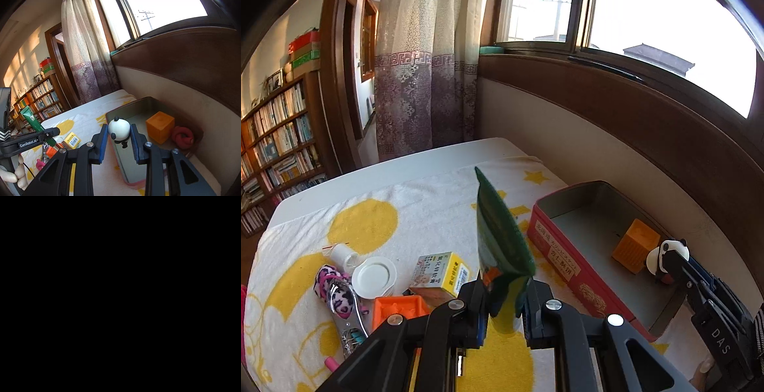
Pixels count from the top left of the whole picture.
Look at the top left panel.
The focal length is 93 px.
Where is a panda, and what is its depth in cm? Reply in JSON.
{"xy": [120, 129], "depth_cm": 10.5}
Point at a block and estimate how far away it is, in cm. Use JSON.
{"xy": [160, 128], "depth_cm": 17.9}
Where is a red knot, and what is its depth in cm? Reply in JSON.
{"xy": [182, 137], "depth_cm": 16.3}
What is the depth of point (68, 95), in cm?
168.5
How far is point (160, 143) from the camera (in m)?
0.19
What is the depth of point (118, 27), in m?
0.62
